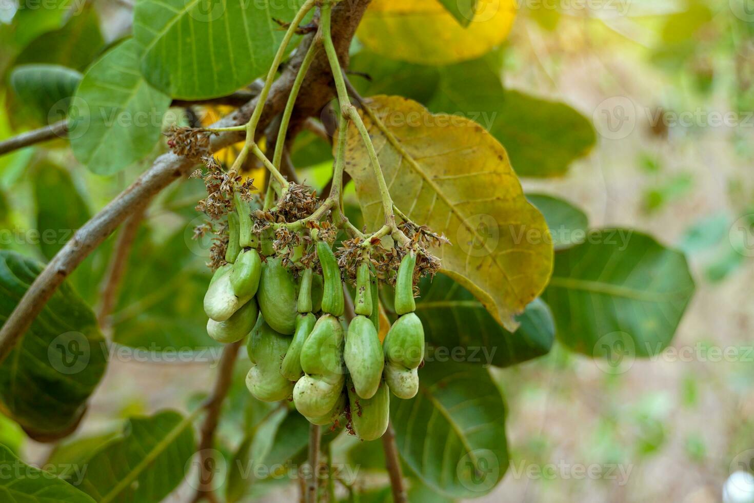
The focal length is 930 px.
1. How much depth separates the unripe fruit at (363, 356) from the yellowing leaf with brown spots at (457, 200) (metres)? Digits only.
0.096
2. Is it the case that the surface at (581, 237) is closer to the camera than the green stem at (292, 102)?
Nope.
3. How far off is the green cashew fruit at (320, 369) from whoever took this picture (metres)? Digits only.
0.343
4. Which is nearer to the camera, would you say: the surface at (629, 256) or the hanging fruit cluster at (311, 306)?
hanging fruit cluster at (311, 306)
5. What distance separates the surface at (328, 213) from the camera (metres)? Digits only.
0.378
6. what is distance of the surface at (390, 381) to the camera
Answer in metres. Digits only.
0.351
